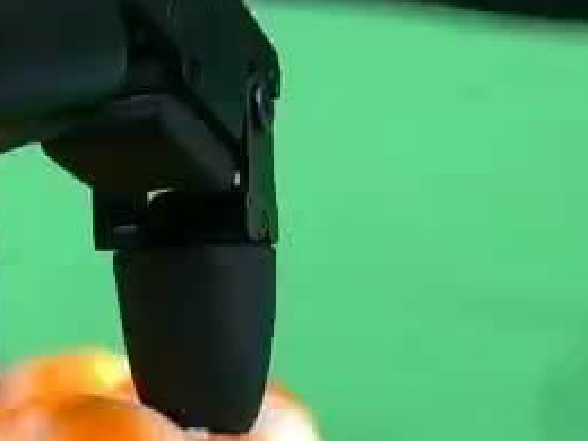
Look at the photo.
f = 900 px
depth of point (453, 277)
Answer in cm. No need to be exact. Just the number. 28
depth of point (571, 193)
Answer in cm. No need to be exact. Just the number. 33
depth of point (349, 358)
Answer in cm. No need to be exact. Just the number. 24
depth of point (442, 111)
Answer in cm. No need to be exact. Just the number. 40
